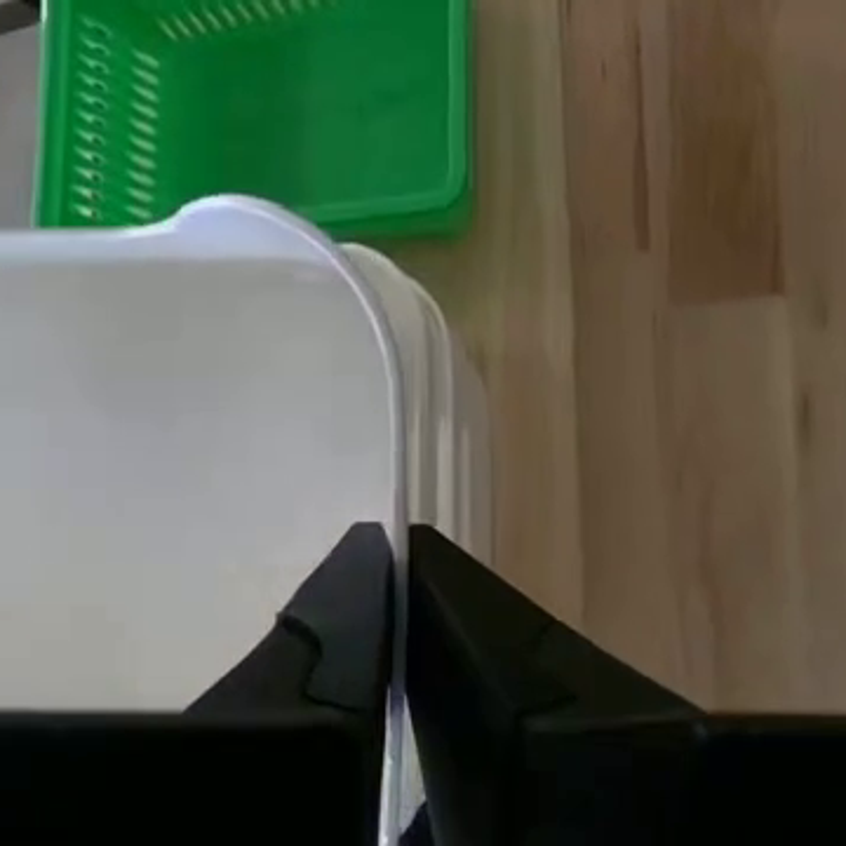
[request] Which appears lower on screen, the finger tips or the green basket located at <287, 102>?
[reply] The finger tips.
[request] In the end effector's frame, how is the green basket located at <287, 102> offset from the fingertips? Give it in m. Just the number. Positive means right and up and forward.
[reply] -0.034, 0.078, 0.278
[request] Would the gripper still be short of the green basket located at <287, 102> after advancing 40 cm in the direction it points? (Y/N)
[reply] N.
